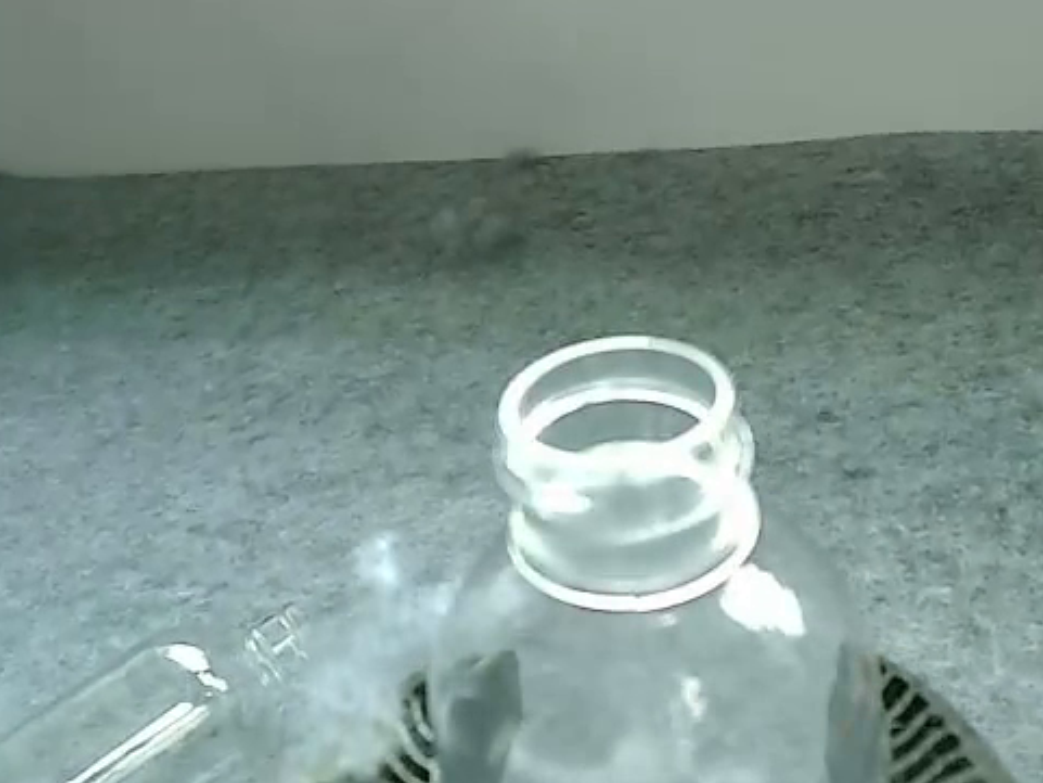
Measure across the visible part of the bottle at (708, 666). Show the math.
Physical size: about 4.9 cm
Edge pixels: (432, 666), (874, 666)
Size in the image = 874 - 432 = 442 px
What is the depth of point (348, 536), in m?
0.30
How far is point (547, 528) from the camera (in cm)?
9.3
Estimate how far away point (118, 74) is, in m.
0.54
